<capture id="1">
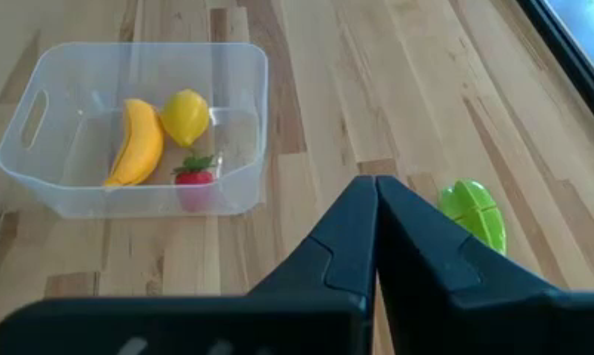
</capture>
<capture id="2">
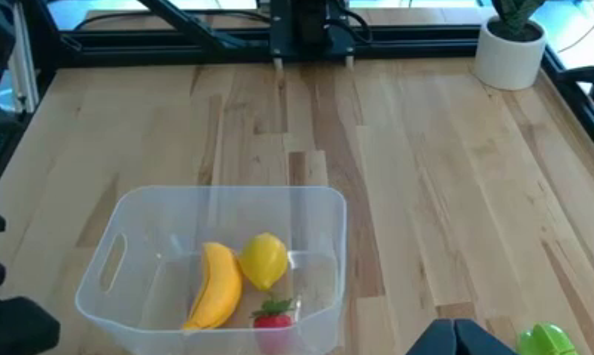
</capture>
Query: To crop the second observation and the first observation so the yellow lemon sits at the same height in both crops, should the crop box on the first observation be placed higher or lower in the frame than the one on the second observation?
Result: higher
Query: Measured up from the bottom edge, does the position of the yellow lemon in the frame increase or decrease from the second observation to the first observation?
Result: increase
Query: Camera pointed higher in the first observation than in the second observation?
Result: no
